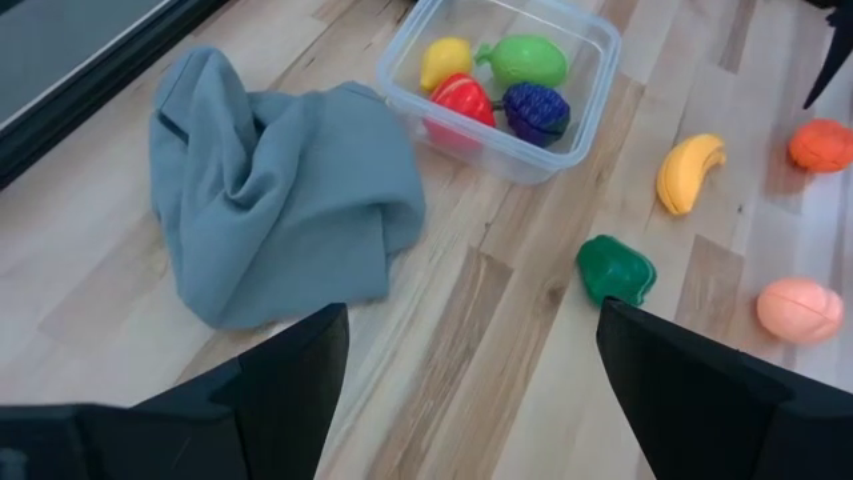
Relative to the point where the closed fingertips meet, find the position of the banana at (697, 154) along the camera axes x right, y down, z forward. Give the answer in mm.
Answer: (225, -99, 268)
